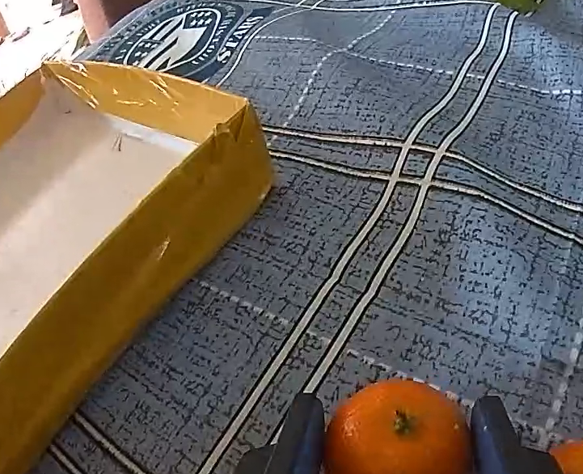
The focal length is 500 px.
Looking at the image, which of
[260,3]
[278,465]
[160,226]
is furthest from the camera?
[260,3]

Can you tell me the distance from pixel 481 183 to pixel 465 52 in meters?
0.104

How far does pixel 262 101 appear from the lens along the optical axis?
26.3 centimetres

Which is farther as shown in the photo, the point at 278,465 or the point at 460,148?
the point at 460,148

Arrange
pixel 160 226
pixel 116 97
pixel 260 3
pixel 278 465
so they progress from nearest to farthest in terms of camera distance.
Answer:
pixel 278 465
pixel 160 226
pixel 116 97
pixel 260 3

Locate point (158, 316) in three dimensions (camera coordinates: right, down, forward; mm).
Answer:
(-51, 29, 183)

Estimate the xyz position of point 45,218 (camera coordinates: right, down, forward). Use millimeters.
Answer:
(-135, -12, 248)

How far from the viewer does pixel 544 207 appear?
163mm

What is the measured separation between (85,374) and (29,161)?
19.5 cm

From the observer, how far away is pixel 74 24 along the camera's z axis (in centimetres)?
184.6

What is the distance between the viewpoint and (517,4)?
0.271m

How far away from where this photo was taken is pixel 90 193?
0.249m

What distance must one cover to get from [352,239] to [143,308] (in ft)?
0.263

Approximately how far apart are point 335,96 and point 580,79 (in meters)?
0.119

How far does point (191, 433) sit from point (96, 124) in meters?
0.218

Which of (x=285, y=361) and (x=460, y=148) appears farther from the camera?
(x=460, y=148)

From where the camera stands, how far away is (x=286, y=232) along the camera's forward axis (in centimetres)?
19.0

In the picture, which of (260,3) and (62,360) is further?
(260,3)

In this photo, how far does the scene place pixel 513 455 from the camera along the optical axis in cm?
8.2

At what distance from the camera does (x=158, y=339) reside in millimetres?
176

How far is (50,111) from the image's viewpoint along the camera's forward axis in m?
0.319

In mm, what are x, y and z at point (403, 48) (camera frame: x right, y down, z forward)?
(58, -106, 258)

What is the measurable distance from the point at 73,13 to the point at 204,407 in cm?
242.4
